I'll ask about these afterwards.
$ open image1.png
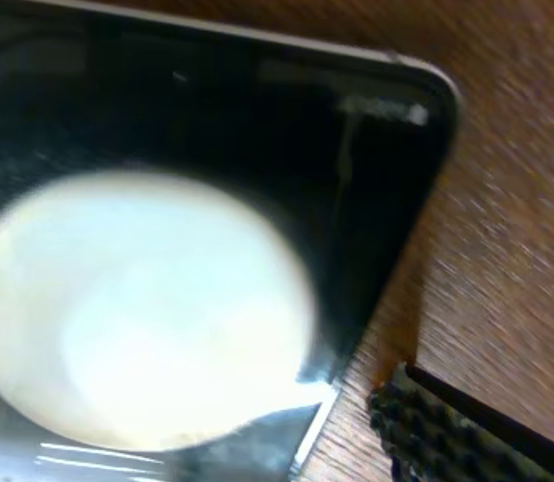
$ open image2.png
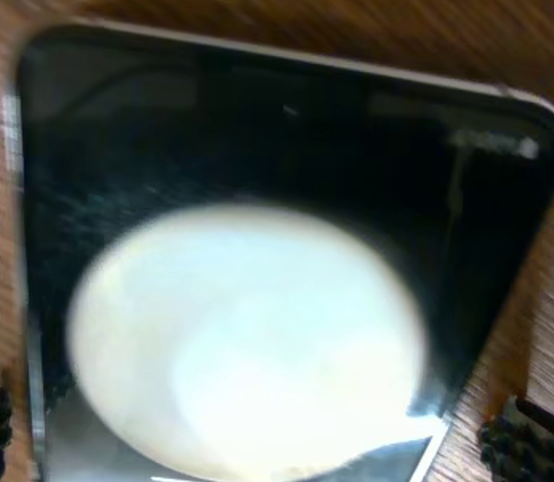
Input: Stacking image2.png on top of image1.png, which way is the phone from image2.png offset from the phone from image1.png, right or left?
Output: right
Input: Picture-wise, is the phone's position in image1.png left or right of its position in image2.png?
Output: left
